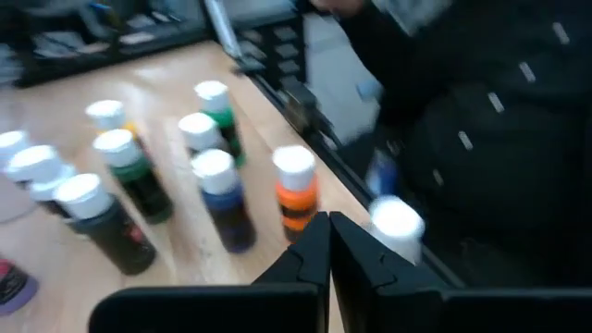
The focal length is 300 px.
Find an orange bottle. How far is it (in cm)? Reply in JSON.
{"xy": [297, 186], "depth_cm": 21.4}
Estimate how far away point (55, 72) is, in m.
0.586
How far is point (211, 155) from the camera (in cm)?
22.1
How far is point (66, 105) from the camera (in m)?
0.511
